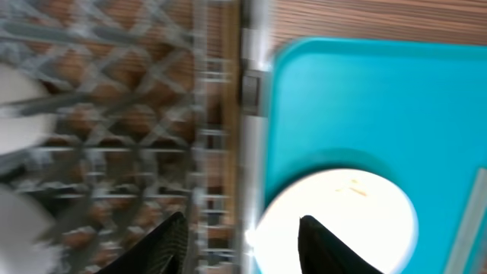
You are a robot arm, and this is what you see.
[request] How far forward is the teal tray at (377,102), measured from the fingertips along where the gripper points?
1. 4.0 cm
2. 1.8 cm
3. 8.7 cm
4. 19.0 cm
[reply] 4
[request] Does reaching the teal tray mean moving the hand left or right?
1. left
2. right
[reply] 2
